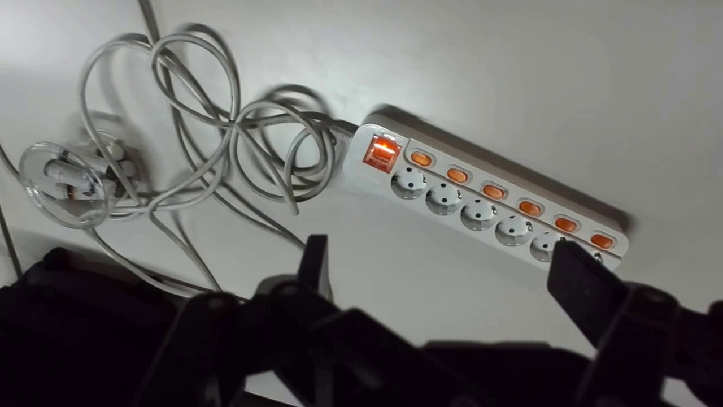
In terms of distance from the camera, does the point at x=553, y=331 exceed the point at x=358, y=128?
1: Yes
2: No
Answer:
1
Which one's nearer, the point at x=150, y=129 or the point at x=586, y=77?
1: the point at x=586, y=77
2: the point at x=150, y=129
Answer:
1
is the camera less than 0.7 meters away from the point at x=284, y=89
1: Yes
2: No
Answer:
1
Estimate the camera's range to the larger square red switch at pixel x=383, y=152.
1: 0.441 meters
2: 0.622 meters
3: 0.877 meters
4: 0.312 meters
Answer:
1
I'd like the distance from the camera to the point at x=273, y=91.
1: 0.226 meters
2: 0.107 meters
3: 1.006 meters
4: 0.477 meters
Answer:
4
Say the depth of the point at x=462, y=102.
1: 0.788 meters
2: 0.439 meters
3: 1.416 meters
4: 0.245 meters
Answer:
2
